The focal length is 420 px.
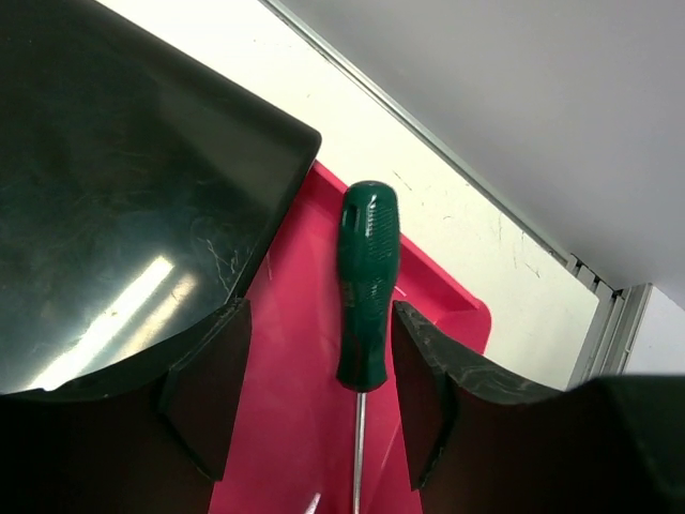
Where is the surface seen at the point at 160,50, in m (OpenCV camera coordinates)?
(-0.070, -0.084, 0.167)

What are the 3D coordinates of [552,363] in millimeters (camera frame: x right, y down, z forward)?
(219, 103, 419)

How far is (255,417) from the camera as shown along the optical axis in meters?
0.199

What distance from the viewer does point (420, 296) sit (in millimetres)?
261

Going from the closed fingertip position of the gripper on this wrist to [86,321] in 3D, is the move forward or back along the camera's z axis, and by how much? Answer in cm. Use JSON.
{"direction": "back", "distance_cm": 1.8}

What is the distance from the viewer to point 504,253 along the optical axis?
0.433m

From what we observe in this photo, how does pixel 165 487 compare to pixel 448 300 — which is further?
pixel 448 300

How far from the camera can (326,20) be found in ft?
1.440

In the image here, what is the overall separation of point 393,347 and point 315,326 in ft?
0.290

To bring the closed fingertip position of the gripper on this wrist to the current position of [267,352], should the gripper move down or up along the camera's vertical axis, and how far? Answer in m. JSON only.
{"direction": "down", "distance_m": 0.028}

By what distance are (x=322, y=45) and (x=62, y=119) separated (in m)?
0.347

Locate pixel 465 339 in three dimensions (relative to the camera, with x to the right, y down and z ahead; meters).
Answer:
(0.077, 0.046, 0.247)

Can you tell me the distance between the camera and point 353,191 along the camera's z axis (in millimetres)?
194

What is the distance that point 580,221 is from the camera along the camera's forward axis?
0.474m

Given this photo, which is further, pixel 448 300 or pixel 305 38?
pixel 305 38

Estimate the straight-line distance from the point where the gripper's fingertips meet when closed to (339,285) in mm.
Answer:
54

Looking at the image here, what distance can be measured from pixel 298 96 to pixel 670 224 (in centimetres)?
39.7

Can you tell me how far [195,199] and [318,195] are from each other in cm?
7.8

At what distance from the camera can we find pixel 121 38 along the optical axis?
162 mm

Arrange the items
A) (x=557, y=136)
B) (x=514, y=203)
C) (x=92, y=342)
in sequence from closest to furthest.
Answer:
(x=92, y=342), (x=557, y=136), (x=514, y=203)

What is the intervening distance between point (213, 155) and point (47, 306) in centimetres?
7.6

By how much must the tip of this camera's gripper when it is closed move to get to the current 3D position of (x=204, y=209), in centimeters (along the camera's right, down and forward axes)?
(-4.2, -3.6, 0.4)

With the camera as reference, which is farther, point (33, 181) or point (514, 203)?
point (514, 203)

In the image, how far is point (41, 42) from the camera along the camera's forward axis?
0.490ft

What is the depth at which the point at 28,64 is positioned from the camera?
5.73 inches

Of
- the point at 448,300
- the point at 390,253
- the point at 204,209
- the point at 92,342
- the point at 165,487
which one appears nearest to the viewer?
the point at 165,487

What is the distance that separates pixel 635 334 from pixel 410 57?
39.2cm
